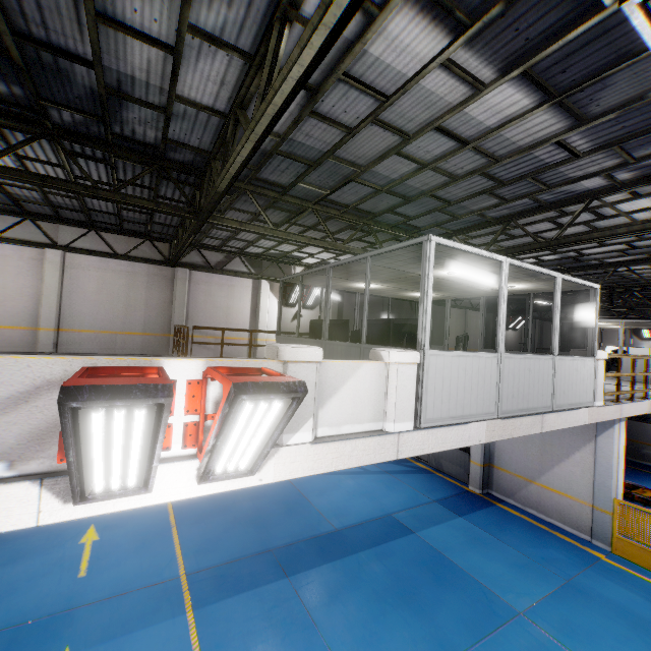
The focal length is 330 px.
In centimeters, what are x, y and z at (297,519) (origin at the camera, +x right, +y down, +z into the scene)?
(-83, 576, 967)

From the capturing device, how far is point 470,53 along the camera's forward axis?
408 cm

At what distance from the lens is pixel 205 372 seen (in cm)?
329

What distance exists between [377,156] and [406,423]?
16.9ft

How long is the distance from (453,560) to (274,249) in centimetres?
1257

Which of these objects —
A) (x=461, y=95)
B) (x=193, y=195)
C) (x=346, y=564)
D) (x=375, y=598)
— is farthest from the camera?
(x=193, y=195)

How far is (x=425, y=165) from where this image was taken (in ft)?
21.8

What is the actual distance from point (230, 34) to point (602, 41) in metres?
4.44

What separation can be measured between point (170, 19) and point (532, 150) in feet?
19.6

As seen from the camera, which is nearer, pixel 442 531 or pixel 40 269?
pixel 442 531

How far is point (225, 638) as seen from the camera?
5.83 metres

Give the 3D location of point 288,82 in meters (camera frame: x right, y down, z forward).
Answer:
(-0.37, -2.40, 3.22)

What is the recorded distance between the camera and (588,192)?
24.5ft

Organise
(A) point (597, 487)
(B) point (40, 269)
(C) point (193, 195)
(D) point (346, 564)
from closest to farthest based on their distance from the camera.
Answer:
(D) point (346, 564), (C) point (193, 195), (A) point (597, 487), (B) point (40, 269)

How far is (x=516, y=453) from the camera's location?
11.5 m

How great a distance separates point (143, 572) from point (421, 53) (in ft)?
35.5

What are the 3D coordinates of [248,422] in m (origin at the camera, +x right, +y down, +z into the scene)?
(-0.67, 0.85, 2.84)

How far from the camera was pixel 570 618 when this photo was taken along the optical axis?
22.1 ft

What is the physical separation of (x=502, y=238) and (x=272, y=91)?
10.0 metres

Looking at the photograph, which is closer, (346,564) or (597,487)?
(346,564)

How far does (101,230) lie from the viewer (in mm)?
12867

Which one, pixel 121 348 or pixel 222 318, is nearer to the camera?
pixel 121 348

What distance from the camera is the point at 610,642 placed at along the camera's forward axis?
6.25m
